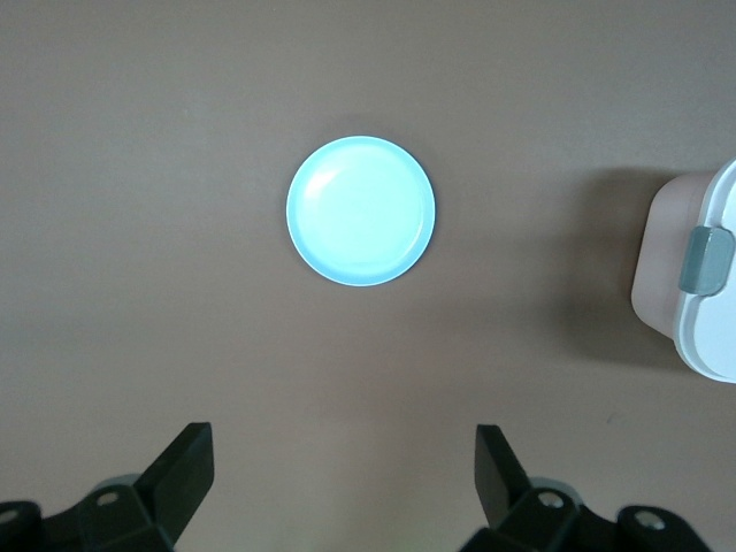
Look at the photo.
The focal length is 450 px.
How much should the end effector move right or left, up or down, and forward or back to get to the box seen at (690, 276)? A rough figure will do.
right 319 mm, then up 43 mm, then forward 269 mm
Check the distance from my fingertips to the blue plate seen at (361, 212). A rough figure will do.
about 427 mm
